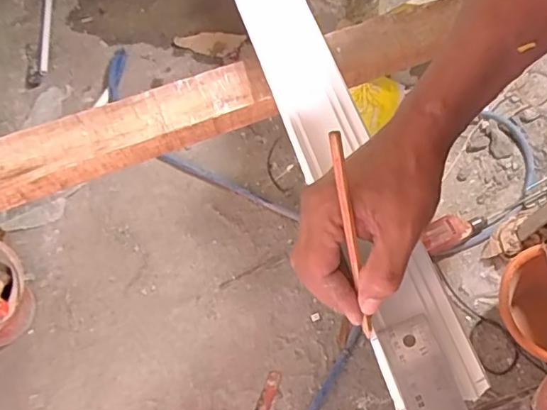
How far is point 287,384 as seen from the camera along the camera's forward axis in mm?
1183

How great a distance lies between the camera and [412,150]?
1.099ft

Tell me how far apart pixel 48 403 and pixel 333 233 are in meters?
1.111

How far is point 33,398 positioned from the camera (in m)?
1.235

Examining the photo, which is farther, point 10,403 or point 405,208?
point 10,403

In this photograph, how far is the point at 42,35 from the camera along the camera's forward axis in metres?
1.827

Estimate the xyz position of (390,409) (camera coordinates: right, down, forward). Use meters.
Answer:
(0.256, 0.444, 1.127)

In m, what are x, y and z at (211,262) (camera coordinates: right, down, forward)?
(-0.144, 0.141, 1.342)

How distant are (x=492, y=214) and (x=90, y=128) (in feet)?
3.510

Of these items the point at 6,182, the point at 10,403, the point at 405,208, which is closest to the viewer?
the point at 405,208

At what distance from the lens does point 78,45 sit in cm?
176.0

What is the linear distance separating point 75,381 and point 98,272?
26.1 cm

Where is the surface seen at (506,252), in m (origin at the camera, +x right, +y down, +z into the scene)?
(0.547, 0.111, 1.196)

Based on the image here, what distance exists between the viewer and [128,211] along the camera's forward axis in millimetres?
1436

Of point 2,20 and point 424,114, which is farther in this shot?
point 2,20

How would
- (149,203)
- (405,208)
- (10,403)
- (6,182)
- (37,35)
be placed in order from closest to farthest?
(405,208) < (6,182) < (10,403) < (149,203) < (37,35)

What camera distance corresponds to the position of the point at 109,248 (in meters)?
1.405

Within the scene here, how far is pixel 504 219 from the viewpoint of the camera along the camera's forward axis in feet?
4.220

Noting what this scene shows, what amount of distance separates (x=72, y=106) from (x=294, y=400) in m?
1.056

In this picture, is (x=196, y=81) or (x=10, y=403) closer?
(x=196, y=81)

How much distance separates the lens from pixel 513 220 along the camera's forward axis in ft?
3.967

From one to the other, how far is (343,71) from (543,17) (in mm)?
235

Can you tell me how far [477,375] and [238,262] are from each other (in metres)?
1.002
